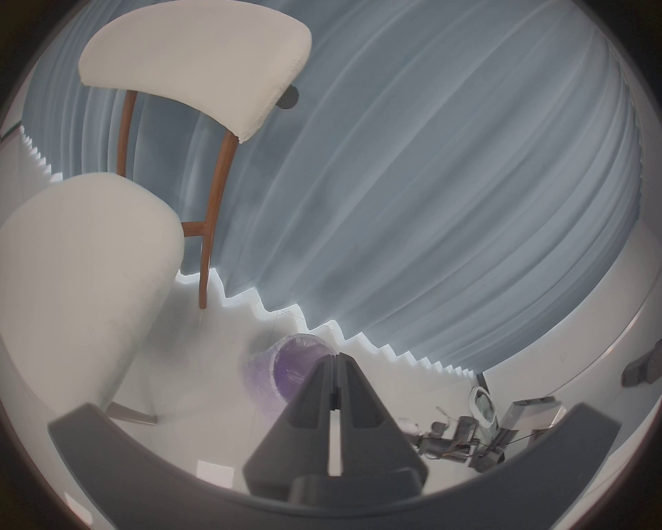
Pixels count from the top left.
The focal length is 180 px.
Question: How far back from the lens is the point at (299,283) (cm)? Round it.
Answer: 62cm

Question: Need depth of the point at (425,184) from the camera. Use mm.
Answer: 429mm

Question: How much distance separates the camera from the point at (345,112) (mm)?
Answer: 335mm

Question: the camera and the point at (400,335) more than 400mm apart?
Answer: yes

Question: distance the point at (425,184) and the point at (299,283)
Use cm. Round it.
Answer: 50cm

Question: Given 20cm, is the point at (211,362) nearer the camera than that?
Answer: no

